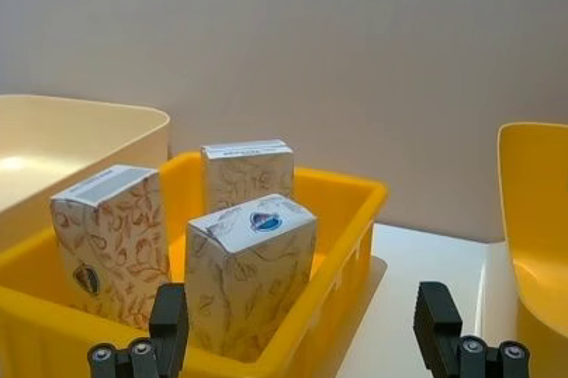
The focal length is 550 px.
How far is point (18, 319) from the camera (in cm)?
26.3
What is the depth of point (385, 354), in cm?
35.2
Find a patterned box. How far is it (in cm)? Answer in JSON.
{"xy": [108, 218], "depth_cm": 30.8}
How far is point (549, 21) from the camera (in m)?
0.416
